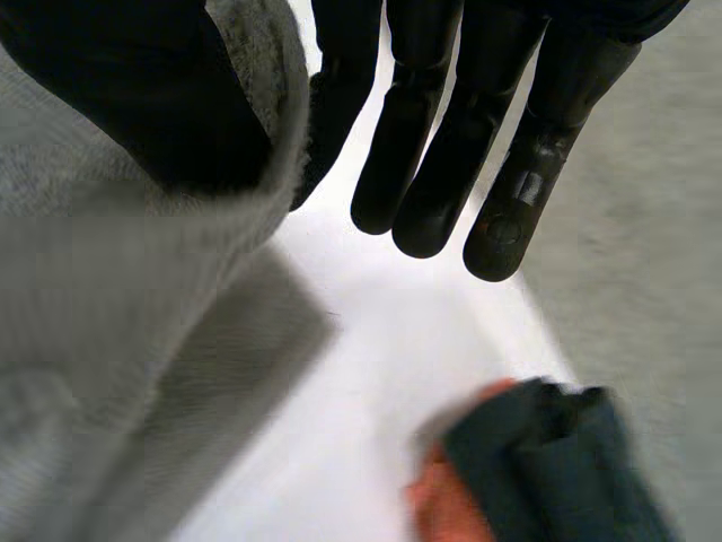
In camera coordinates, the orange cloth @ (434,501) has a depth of 30.0 centimetres.
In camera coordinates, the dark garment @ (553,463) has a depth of 24.6 centimetres.
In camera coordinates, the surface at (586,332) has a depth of 61.6 centimetres.
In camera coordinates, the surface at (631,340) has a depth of 58.6 centimetres.
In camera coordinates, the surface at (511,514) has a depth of 26.4 centimetres.
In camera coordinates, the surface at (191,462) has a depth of 22.7 centimetres.
